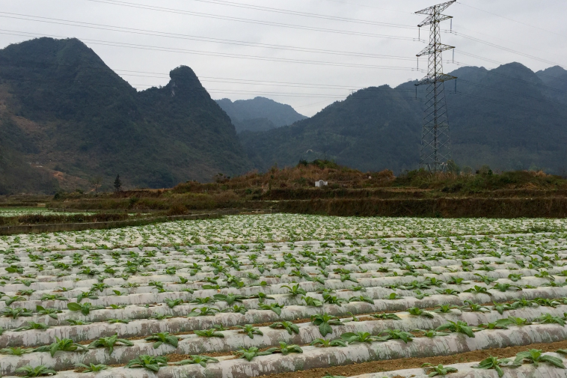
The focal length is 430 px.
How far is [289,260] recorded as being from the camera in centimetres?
1032

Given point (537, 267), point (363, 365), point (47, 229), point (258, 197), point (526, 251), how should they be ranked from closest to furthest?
point (363, 365)
point (537, 267)
point (526, 251)
point (47, 229)
point (258, 197)

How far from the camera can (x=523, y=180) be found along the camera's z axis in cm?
3466

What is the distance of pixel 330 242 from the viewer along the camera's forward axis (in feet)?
45.4

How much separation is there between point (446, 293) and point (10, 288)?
7.77 meters

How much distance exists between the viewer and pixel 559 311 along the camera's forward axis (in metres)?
6.11

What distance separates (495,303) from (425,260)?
143 inches

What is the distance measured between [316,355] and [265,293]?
3317 mm

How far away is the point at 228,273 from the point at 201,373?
4.61 metres

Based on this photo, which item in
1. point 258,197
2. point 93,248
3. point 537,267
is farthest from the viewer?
point 258,197

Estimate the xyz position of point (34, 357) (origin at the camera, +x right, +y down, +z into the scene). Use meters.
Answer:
(-2.63, 1.78, 4.60)

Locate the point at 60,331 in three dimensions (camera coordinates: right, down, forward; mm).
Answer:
(-2879, 1852, 5642)

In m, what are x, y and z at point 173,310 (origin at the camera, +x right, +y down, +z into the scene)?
(-1.63, 1.80, 6.42)

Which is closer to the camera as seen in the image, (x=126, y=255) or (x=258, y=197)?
(x=126, y=255)

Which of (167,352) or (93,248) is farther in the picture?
(93,248)

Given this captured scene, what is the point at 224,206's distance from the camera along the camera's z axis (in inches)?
1523

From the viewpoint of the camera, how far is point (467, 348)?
16.3 feet

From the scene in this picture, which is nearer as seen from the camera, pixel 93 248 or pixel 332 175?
pixel 93 248

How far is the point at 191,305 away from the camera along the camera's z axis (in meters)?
6.66

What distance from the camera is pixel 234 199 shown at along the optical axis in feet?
136

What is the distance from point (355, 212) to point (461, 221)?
9.98m

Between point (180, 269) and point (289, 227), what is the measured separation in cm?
1035

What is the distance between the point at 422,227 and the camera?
18.0 m
